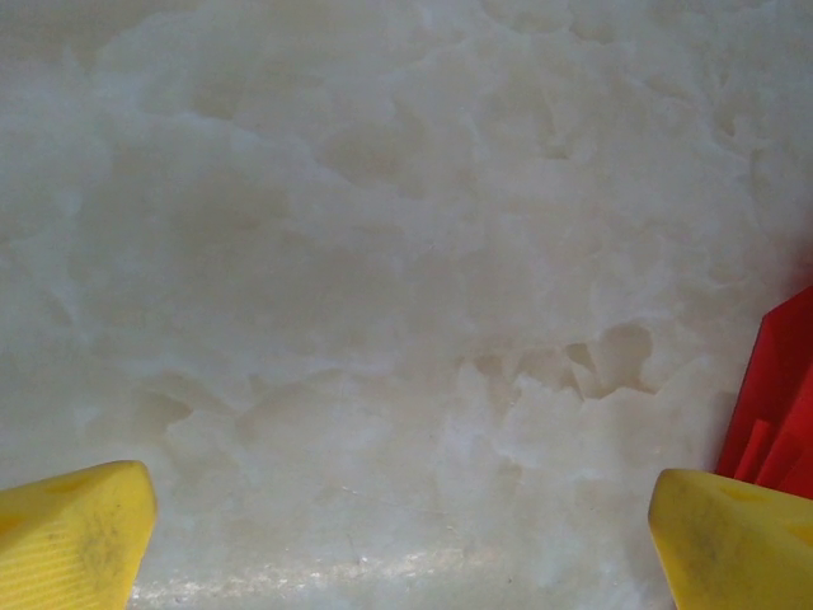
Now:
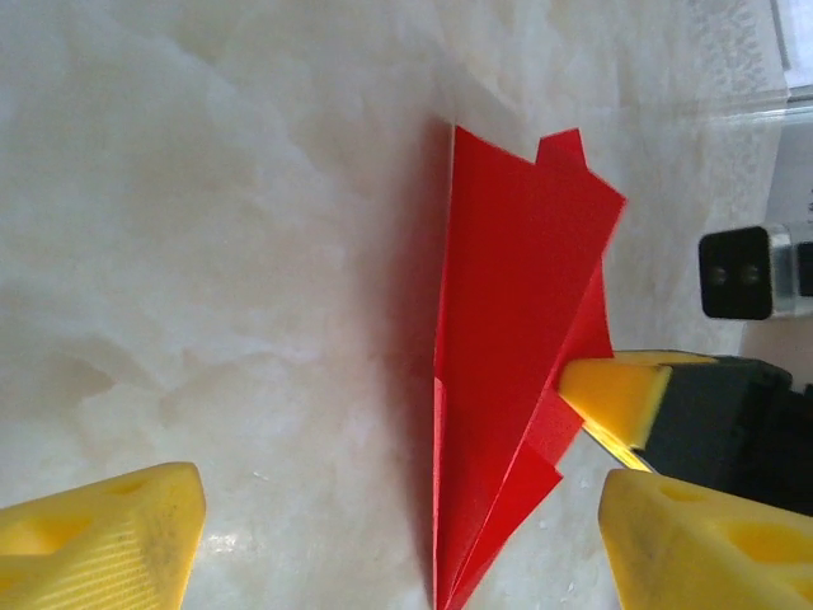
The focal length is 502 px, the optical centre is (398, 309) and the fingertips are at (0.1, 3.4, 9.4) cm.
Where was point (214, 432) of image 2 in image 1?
[293, 448]
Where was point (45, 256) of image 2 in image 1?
[119, 311]
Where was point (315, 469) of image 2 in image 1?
[412, 482]
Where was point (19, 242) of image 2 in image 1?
[98, 303]
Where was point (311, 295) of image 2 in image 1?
[373, 308]
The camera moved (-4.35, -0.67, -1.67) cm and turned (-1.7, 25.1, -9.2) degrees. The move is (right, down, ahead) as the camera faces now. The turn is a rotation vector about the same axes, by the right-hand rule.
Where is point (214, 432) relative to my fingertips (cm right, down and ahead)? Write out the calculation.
Same point in image 1: (293, 448)
Lens distortion: small
Without the rotation = (293, 448) rotated by (1.7, -25.1, 9.2) degrees = (-3, 419)
Disparity in x = -3 - 214 = -217 px
Pixels from centre = -3 - 398 = -401 px
Depth = (focal length · move right - pixels from centre · move ahead) / disparity = (502 · (-4.35) - (-401) · (-1.67)) / (-217) = (-2183.7 - 669.67) / (-217) = -2853.37 / (-217) = 13.1 cm
Right of the camera = (x - centre x) · depth / focal length = (214 - 398) · 13.1 / 502 = -4.8 cm
Down from the camera = (y - centre y) · depth / focal length = (432 - 309) · 13.1 / 502 = 3.2 cm
From the fingertips = (right, down, depth) - fingertips = (-4.8, 3.2, 13.1) - (0.1, 3.4, 9.4) = (-4.9, -0.2, 3.7) cm
If I closed now, would that point be between the fingertips? no
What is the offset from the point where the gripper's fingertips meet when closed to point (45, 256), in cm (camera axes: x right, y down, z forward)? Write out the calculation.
Same point in image 1: (119, 311)
Lens distortion: small
Without the rotation = (119, 311) rotated by (1.7, -25.1, 9.2) degrees = (-290, 203)
Disparity in x = -290 - 45 = -335 px
Pixels from centre = -290 - 398 = -688 px
Depth = (focal length · move right - pixels from centre · move ahead) / disparity = (502 · (-4.35) - (-688) · (-1.67)) / (-335) = (-2183.7 - 1148.96) / (-335) = -3332.66 / (-335) = 9.9 cm
Right of the camera = (x - centre x) · depth / focal length = (45 - 398) · 9.9 / 502 = -7.0 cm
Down from the camera = (y - centre y) · depth / focal length = (256 - 309) · 9.9 / 502 = -1.0 cm
From the fingertips = (right, down, depth) - fingertips = (-7.0, -1.0, 9.9) - (0.1, 3.4, 9.4) = (-7.1, -4.4, 0.5) cm
If I closed now, would that point be between the fingertips? no
